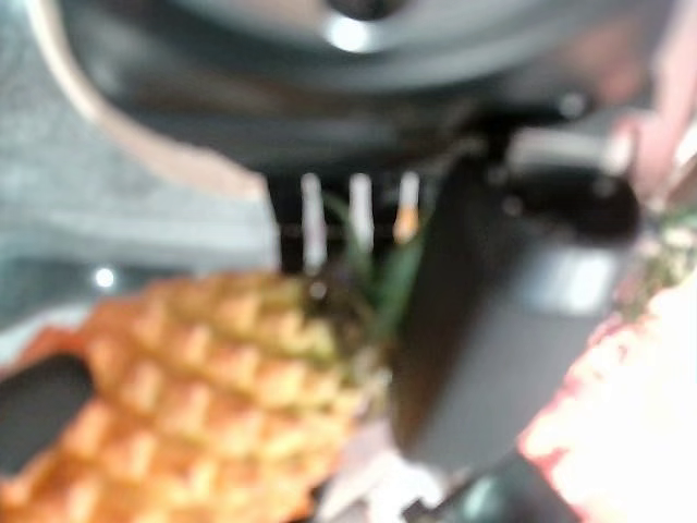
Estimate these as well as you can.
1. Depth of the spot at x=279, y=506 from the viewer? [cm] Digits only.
9.3
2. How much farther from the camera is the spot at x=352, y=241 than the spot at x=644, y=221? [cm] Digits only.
6.0
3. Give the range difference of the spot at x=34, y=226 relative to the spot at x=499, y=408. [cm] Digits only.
30.0
